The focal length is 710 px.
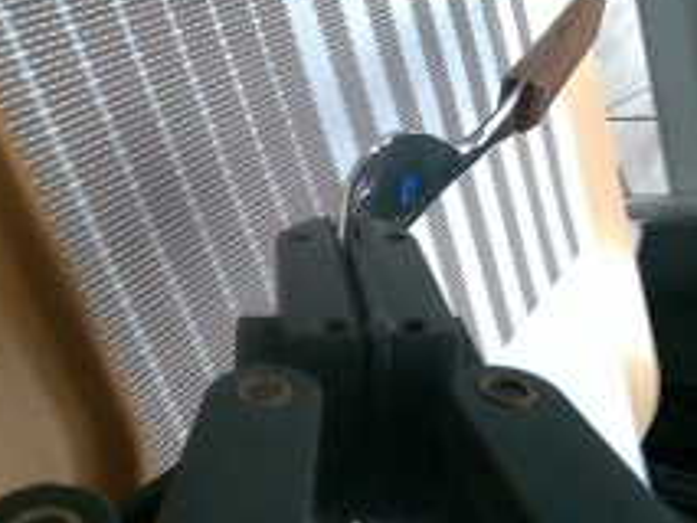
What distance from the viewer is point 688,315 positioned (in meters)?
1.833

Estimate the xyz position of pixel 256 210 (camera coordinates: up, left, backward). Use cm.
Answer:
(1.2, 2.3, -17.2)

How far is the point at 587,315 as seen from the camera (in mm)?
348

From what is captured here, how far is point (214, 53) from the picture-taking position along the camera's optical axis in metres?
0.160

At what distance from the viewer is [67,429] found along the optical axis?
13.1 cm

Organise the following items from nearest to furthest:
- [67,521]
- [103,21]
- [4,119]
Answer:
[67,521]
[4,119]
[103,21]

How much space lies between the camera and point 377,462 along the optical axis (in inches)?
3.31

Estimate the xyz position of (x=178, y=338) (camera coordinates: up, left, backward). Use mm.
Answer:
(-17, 38, -156)

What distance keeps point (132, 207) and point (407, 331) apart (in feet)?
0.264

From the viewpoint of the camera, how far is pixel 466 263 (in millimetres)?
255

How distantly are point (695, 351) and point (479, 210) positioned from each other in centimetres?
169.1

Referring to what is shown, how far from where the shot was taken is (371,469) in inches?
3.33

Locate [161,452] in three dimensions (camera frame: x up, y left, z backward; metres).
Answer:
(-0.042, 0.041, -0.153)

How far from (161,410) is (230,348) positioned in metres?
0.023

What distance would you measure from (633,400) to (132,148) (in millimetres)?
343

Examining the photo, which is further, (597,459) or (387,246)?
(387,246)

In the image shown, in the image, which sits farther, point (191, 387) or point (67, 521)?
point (191, 387)

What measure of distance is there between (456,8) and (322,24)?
2.86 inches

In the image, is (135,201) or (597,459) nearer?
(597,459)

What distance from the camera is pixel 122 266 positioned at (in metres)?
0.144

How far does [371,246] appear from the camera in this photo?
4.56 inches

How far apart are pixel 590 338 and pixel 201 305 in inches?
9.57

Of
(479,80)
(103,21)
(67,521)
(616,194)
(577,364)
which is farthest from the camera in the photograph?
(616,194)
